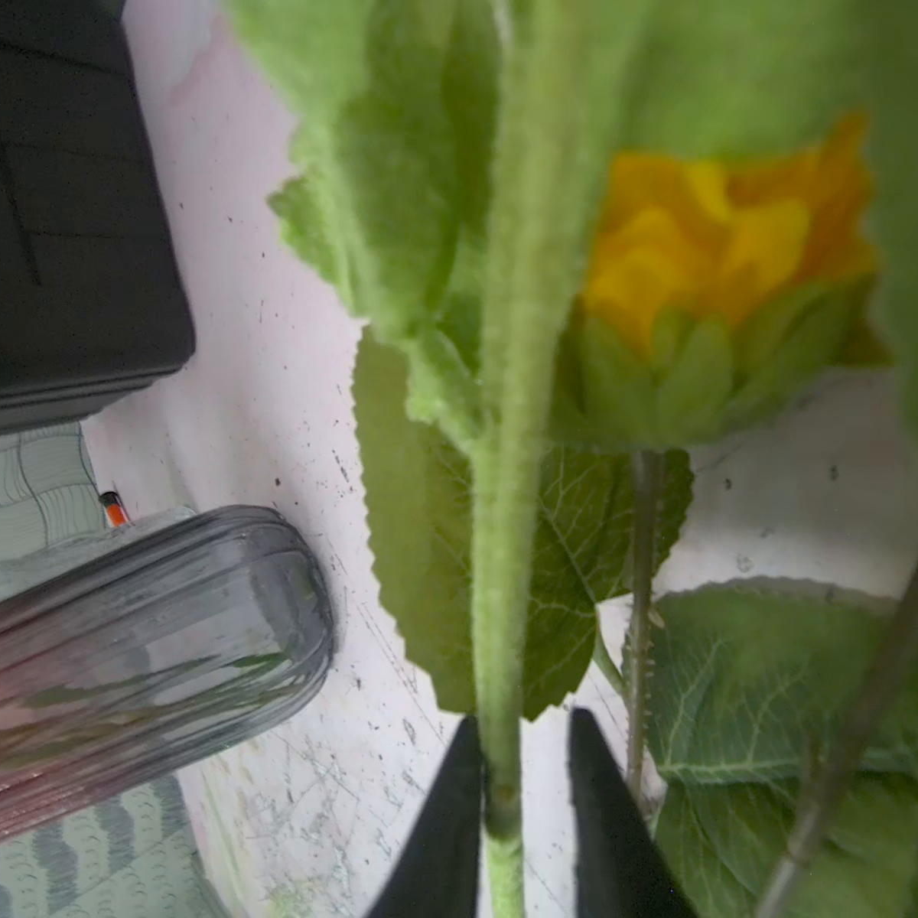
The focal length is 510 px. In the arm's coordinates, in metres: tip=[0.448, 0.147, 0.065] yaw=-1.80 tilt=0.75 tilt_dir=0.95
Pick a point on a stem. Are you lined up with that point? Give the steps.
Stem: at (636, 753)
Going straight down, the gripper lands at: (558, 710)
Offset right in the image ≈ 0.003 m
Offset up in the image ≈ -0.026 m
Image right, in the arm's axes = (cos(yaw), sin(yaw)) = (cos(-1.80), sin(-1.80)) = (-0.227, -0.974)
Image up, in the arm's axes = (-sin(yaw), cos(yaw)) = (0.974, -0.227)
Move = offset right × image right + offset up × image up = 0.003 × (-0.227, -0.974) + (-0.026) × (0.974, -0.227) = (-0.026, 0.003) m
Target = tip + move = (0.448, 0.147) + (-0.026, 0.003) = (0.422, 0.150) m
Distance to move = √((-0.026)² + 0.003²) = 0.026 m
Lined up (within 0.02 m)? 0.026 ≥ 0.02, so no
